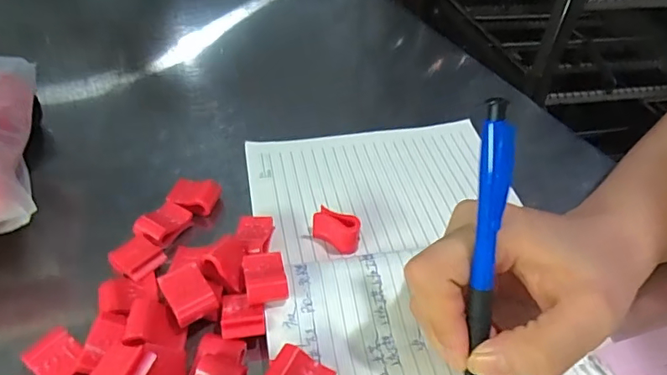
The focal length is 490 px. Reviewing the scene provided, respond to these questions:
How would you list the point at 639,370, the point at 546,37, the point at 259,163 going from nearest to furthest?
the point at 639,370 < the point at 259,163 < the point at 546,37

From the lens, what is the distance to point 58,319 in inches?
12.15

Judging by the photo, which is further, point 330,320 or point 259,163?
point 259,163

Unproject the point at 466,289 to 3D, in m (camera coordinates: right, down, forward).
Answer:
(0.055, 0.042, 0.201)

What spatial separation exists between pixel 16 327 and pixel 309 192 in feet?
0.615

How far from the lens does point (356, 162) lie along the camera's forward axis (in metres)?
0.346

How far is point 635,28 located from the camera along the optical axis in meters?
0.726

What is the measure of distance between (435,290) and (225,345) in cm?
10.3

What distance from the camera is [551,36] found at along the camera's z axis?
19.15 inches

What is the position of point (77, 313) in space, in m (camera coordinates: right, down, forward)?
(-0.161, 0.079, 0.316)

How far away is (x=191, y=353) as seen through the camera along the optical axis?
9.58 inches

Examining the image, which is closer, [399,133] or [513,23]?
[399,133]

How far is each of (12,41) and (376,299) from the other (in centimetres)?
59.1

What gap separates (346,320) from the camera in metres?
0.247

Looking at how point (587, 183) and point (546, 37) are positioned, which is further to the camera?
point (546, 37)

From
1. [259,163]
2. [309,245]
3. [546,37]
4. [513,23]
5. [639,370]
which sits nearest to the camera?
[639,370]

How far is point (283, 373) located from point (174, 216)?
0.122 m

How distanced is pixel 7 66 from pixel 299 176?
0.611 ft

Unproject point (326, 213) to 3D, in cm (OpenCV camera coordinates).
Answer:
(-0.4, 1.5, 27.7)

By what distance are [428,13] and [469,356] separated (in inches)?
29.98

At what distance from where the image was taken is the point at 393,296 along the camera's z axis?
0.258m

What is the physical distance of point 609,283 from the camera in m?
0.202

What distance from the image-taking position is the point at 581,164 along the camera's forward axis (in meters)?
0.366
